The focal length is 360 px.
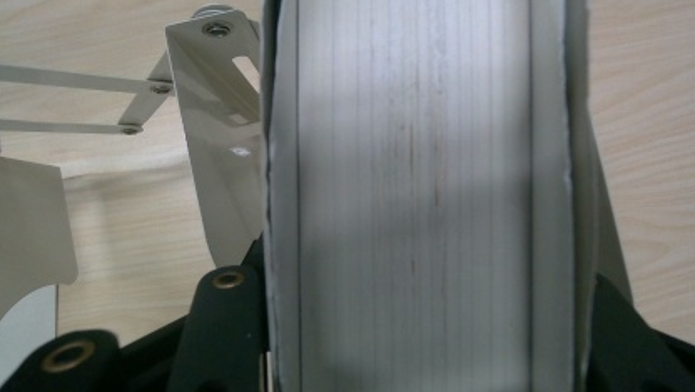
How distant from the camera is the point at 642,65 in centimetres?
27.2

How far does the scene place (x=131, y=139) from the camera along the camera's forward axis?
259mm

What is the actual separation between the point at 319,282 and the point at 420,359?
2.3 cm

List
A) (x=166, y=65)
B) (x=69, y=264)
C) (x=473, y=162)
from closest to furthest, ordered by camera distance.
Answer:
(x=473, y=162), (x=166, y=65), (x=69, y=264)

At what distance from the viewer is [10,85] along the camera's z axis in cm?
25.7

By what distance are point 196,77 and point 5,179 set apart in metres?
0.153

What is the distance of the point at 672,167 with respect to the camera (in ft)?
0.884

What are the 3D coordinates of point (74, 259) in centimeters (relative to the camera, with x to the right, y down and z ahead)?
(-17.9, 4.2, 23.5)

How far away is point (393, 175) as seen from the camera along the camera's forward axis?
0.065 meters

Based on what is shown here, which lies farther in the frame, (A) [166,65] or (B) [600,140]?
(B) [600,140]

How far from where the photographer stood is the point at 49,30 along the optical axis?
26.2 centimetres

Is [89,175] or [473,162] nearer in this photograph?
[473,162]

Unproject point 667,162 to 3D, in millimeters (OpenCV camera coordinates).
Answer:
(239, -25, 269)

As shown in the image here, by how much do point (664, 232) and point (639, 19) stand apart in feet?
0.533

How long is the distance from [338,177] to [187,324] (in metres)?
0.037

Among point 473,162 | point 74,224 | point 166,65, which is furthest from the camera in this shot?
point 74,224

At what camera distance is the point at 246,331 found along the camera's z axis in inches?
2.41

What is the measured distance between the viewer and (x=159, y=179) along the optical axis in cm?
25.8

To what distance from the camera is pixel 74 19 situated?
263 mm

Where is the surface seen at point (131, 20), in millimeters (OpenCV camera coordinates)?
(-159, -129, 264)

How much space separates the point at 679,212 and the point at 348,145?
0.319 meters

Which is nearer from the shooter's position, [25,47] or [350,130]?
[350,130]

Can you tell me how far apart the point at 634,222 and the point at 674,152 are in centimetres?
6.2
